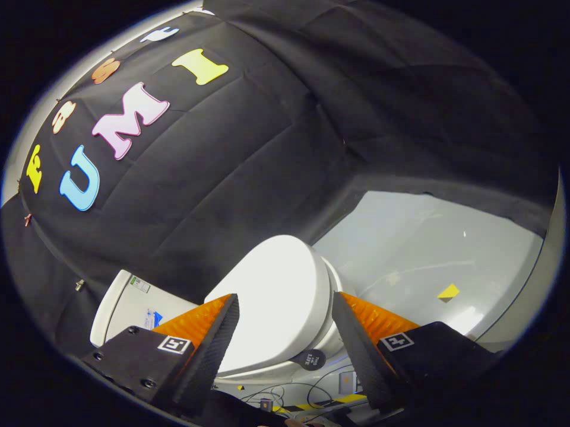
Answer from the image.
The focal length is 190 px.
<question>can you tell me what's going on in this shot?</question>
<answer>a gripper with two orange and black fingers is reaching toward a white toilet with its lid down. behind it hangs black fabric with colorful letters on it, and there's a grey surface off to the right. some cables and yellow and black striped tape show near the bottom.</answer>
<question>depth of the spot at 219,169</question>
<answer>743 millimeters</answer>
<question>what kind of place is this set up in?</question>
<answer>it looks like an indoor test area draped with black fabric, with a plain grey surface to one side.</answer>
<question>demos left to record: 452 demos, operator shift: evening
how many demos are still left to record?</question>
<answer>there are 452 demos left to record.</answer>
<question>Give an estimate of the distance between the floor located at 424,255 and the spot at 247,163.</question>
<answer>744 millimeters</answer>
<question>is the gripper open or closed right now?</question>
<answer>it's open, with a clear gap between the two fingers.</answer>
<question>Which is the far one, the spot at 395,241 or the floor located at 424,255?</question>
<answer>the spot at 395,241</answer>
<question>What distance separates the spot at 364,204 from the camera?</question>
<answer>768 millimeters</answer>
